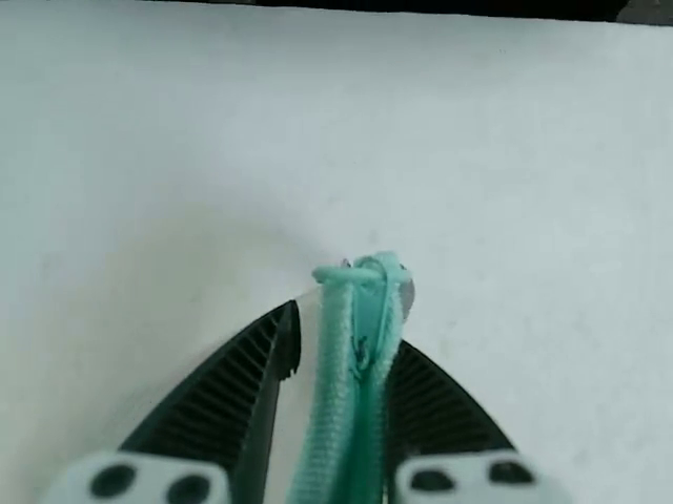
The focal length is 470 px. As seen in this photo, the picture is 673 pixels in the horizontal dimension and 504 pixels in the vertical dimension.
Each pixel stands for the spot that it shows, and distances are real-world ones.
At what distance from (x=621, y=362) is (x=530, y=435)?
0.204 ft

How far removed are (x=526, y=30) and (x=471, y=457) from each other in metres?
0.296

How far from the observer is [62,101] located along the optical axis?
1.035ft

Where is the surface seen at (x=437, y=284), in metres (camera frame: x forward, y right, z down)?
(0.268, 0.052, 0.018)

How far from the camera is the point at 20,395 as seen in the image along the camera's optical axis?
0.270 m

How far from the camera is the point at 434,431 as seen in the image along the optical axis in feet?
0.295

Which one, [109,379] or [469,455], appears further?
[109,379]

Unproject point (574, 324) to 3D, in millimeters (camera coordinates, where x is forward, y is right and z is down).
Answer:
(257, 123, 39)

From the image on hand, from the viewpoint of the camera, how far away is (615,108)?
0.284 meters

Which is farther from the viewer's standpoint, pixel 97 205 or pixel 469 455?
pixel 97 205

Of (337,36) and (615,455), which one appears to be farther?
(337,36)

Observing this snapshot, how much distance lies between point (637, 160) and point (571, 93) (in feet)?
0.181

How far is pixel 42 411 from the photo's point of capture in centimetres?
26.7

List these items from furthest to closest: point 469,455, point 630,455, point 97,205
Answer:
point 97,205 > point 630,455 > point 469,455

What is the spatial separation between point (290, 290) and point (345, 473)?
0.540 feet

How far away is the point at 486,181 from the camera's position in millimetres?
280

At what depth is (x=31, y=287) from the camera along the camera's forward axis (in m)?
0.286

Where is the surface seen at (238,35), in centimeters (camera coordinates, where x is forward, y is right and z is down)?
(31.7, -7.2, -14.5)

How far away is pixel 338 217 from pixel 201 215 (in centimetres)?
8.4

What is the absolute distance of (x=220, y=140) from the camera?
30.0 cm

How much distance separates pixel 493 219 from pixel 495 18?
13.6 centimetres

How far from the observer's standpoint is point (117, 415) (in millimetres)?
263

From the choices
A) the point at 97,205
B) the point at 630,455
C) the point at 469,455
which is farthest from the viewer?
the point at 97,205
